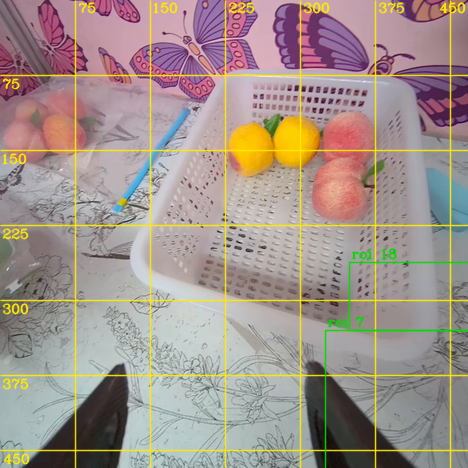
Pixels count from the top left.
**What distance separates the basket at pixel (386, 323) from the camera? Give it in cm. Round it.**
~23 centimetres

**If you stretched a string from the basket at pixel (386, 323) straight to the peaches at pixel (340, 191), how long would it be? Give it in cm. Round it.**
~15 centimetres

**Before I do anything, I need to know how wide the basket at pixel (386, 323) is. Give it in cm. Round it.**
~27 centimetres

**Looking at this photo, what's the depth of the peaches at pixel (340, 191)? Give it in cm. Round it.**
~32 centimetres

